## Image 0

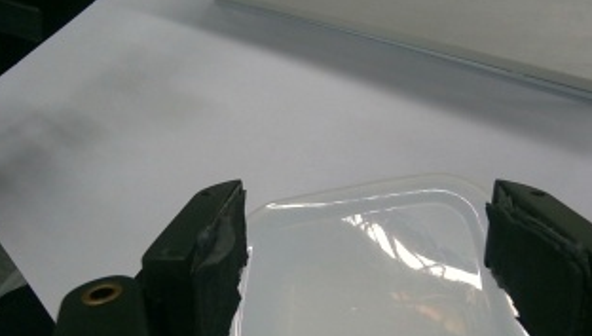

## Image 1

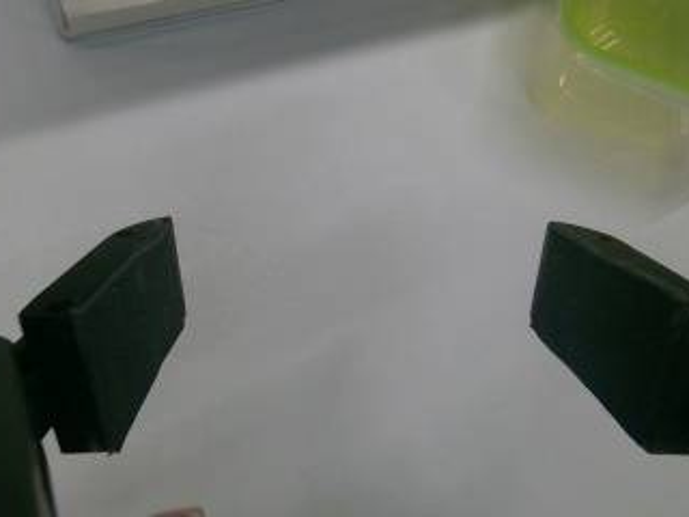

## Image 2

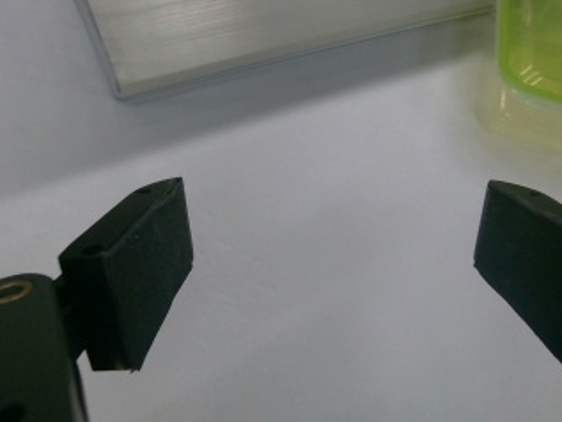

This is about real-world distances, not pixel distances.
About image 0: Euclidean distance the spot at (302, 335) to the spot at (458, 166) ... 13.7 cm.
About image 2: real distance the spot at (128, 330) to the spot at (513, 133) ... 28.2 cm.
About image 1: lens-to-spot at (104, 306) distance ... 7.3 cm.
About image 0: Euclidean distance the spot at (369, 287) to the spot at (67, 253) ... 23.4 cm.
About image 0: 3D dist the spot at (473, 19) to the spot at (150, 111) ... 28.4 cm.
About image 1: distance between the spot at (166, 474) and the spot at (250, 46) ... 19.8 cm.
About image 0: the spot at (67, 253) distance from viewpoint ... 32.4 cm.
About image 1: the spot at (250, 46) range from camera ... 23.5 cm.
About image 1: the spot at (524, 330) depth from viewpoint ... 20.1 cm.
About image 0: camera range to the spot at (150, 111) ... 39.1 cm.
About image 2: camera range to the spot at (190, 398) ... 17.3 cm.
